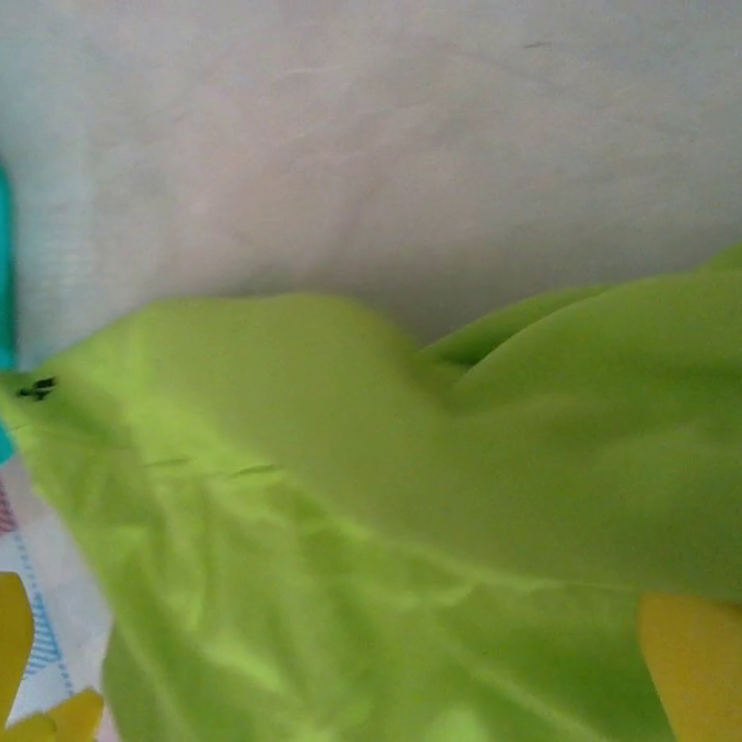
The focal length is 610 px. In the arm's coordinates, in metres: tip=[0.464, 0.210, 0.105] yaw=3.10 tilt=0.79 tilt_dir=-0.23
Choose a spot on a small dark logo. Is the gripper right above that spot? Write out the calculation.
Small dark logo: pixel (37, 388)
Spot straight below the gripper: (503, 484)
Error right in the picture ≈ -0.328 m
Error up in the picture ≈ -0.065 m, ignoring height (the point only appears above the landing spot because of the viewpoint)
Picture right, in the arm's axes = (cos(yaw), sin(yaw)) = (cos(3.10), sin(3.10)) = (-0.999, 0.042)
Picture up, in the arm's axes = (-sin(yaw), cos(yaw)) = (-0.042, -0.999)
Move = error right · picture right + error up · picture up = -0.328 · (-0.999, 0.042) + (-0.065) · (-0.042, -0.999) = (0.330, 0.051) m
New position = tip + move = (0.464, 0.210) + (0.330, 0.051) = (0.794, 0.261) m
Distance to move = √(0.330² + 0.051²) = 0.334 m
Lined up (within 0.02 m)? 0.334 ≥ 0.02, so no
